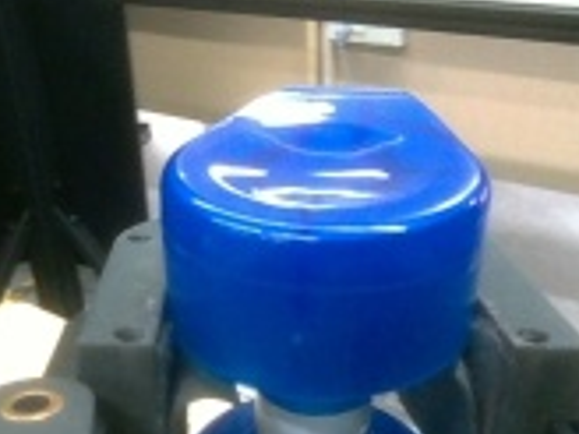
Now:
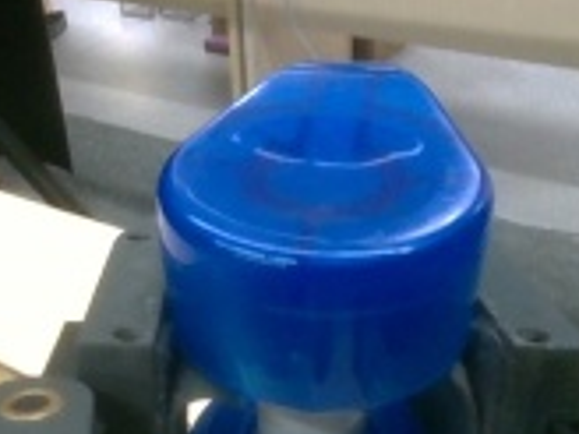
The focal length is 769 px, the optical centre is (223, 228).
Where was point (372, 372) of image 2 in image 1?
on the gripper
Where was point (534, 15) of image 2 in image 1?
out of view
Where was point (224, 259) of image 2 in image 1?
on the gripper
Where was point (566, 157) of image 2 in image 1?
out of view
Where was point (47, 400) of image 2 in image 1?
on the gripper
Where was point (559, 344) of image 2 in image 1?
on the gripper
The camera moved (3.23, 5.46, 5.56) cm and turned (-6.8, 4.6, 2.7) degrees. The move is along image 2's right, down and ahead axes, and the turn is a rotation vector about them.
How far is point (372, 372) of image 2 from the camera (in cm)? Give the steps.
Match in image 1: it moves with the camera, so can't triangulate
Estimated depth: about 7.5 cm
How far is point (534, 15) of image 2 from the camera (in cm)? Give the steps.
Match in image 1: out of view, so can't triangulate
Estimated depth: about 141.3 cm
